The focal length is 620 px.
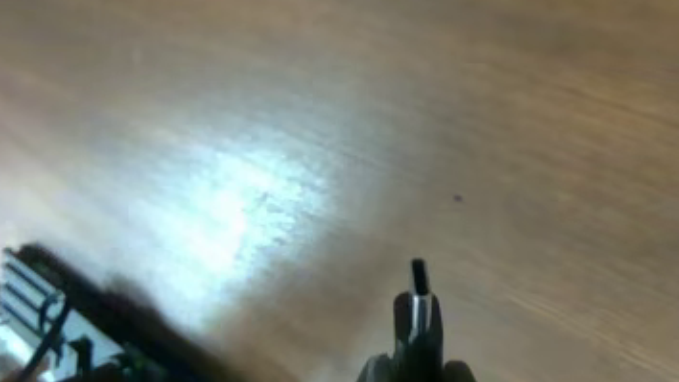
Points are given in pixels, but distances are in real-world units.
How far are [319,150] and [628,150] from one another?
173 millimetres

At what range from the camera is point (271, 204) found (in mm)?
391

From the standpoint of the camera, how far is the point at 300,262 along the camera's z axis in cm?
38.2

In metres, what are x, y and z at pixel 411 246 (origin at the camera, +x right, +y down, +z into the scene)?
(0.039, 0.029, 0.330)

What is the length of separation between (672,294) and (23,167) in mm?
520

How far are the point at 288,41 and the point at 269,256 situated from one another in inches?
5.16

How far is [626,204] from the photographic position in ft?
0.84

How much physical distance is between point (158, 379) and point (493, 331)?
9.46 inches

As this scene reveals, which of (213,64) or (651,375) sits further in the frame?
(213,64)

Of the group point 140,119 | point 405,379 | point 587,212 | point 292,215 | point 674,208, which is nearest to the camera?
point 405,379

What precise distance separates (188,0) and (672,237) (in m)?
0.32

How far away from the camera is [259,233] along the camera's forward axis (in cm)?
40.0

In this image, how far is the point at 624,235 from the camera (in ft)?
0.85

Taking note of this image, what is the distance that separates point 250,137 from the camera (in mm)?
395

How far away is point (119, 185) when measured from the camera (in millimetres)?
485

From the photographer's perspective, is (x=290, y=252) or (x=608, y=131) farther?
(x=290, y=252)

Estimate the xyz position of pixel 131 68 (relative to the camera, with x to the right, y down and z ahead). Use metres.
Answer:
(-0.145, -0.087, 0.461)

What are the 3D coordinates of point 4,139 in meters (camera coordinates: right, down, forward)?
(-0.287, -0.046, 0.584)

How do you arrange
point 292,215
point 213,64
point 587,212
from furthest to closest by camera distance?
point 213,64 > point 292,215 > point 587,212

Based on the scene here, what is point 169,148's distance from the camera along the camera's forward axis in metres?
0.44

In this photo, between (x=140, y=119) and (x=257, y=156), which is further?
(x=140, y=119)

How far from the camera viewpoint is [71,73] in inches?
20.01

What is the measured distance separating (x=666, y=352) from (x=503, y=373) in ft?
0.26
